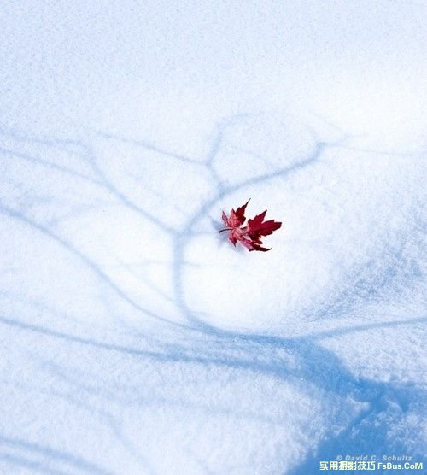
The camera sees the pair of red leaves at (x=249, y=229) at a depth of 46 in.
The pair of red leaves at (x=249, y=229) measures 3 in across.
